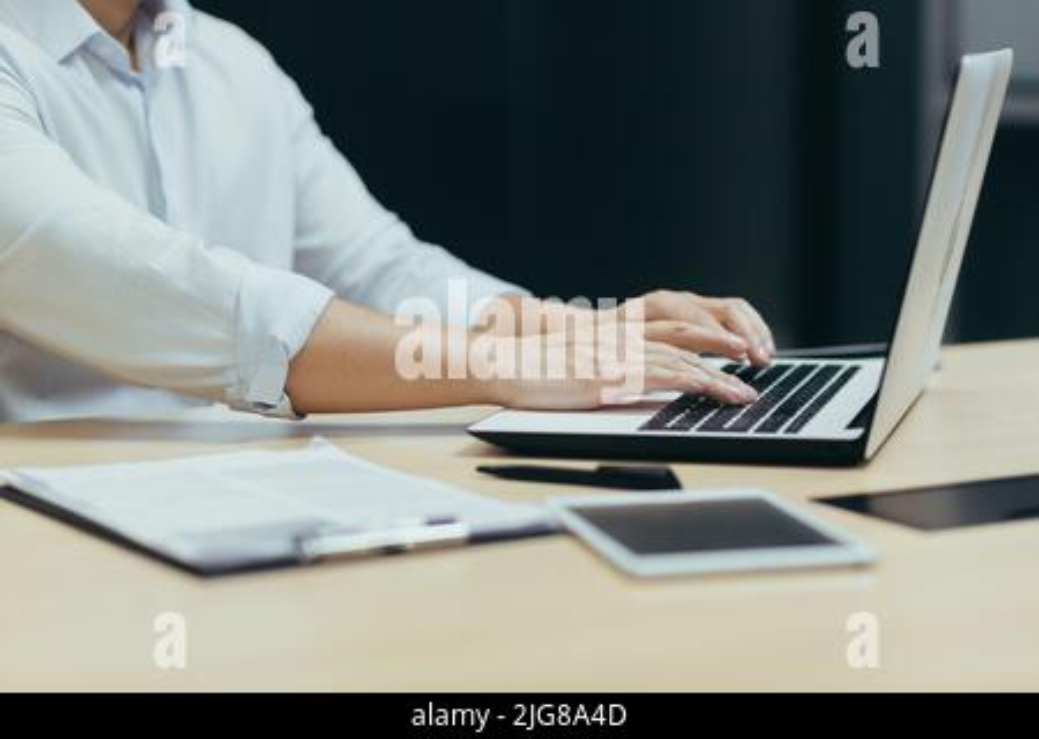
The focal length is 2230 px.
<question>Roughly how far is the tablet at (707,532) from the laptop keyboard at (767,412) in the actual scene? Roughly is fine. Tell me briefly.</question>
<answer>I'd say 0.3 m.</answer>
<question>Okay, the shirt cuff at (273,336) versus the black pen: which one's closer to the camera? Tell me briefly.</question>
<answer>It's the black pen.</answer>
